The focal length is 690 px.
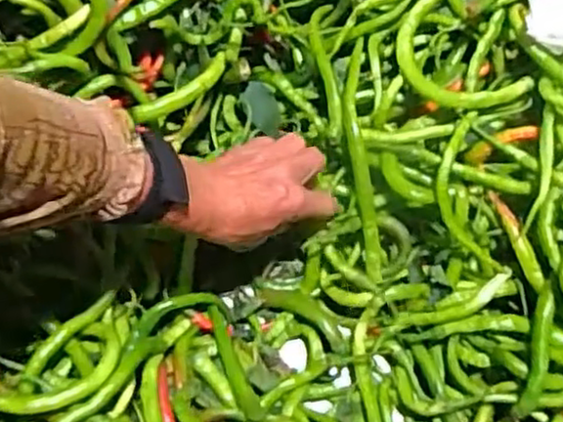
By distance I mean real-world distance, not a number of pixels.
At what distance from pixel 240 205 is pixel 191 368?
0.17 metres

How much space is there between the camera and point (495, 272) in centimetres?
58.1

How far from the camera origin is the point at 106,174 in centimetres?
40.7

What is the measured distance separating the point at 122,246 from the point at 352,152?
216mm

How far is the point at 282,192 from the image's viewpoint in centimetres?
53.7

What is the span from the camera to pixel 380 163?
1.959 ft

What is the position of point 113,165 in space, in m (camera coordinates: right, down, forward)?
(-0.099, -0.027, 0.412)

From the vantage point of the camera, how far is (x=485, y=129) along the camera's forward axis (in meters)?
0.59

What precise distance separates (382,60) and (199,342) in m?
0.31

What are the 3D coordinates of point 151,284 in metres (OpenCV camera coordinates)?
(-0.112, 0.063, 0.606)

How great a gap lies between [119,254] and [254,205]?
153 millimetres

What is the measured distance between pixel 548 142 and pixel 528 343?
0.17 metres

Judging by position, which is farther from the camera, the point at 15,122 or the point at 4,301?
the point at 4,301

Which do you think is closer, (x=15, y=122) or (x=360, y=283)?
(x=15, y=122)

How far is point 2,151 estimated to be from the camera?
34.1 centimetres

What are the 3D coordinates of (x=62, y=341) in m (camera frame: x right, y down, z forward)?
(-0.172, 0.102, 0.559)

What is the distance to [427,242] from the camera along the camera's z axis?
25.02 inches

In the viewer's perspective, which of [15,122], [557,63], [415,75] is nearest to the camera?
[15,122]

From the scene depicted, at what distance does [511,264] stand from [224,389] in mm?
266

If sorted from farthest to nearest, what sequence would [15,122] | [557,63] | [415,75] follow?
1. [415,75]
2. [557,63]
3. [15,122]

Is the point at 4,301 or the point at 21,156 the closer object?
the point at 21,156

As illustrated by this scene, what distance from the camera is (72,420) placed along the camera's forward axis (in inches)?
20.29

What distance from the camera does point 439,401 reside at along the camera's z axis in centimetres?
58.2
